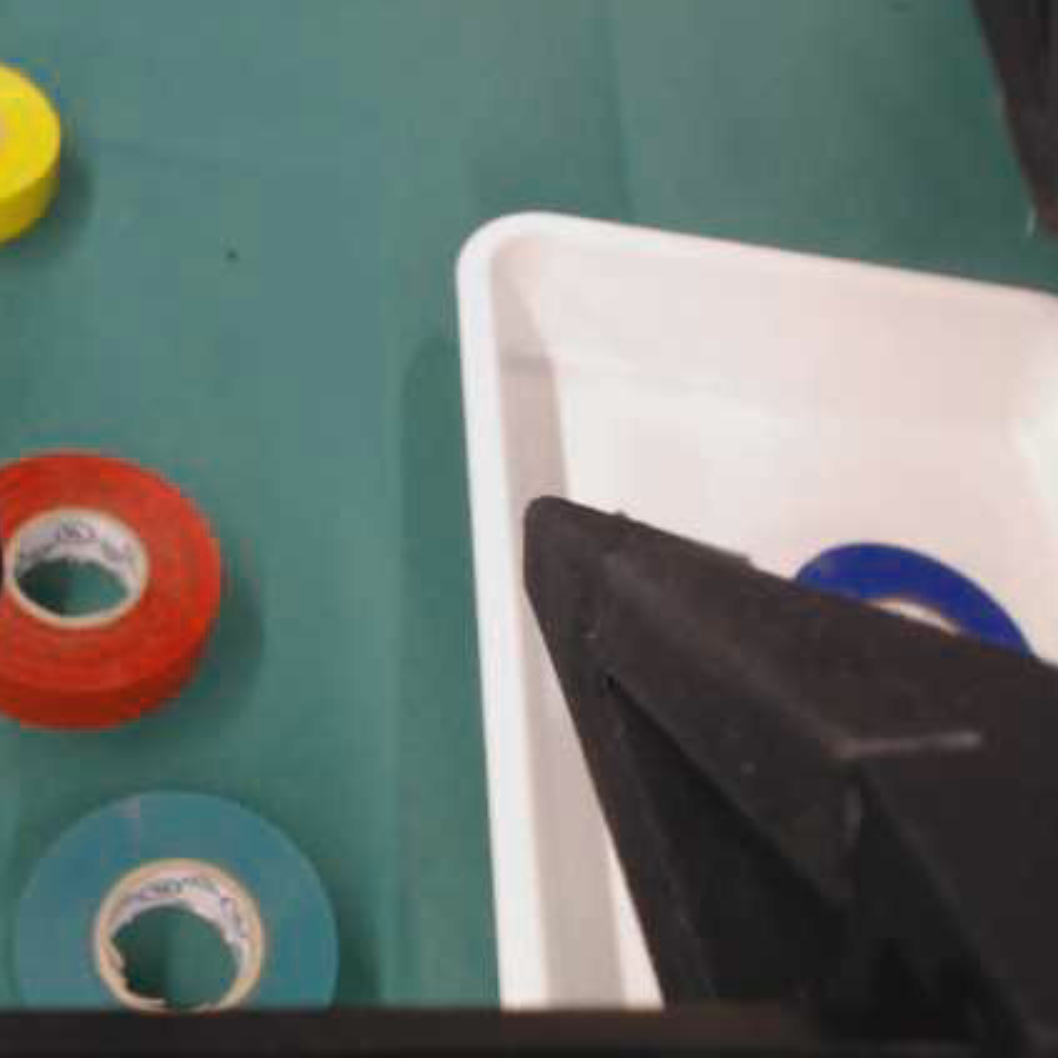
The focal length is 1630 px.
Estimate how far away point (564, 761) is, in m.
0.40
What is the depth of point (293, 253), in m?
0.50
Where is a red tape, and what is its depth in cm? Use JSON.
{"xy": [68, 671], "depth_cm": 37.6}
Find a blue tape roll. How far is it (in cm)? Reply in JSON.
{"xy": [203, 856], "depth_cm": 35.6}
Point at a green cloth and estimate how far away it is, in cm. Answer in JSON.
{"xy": [313, 68], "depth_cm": 55.4}
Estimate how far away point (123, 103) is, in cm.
52.3
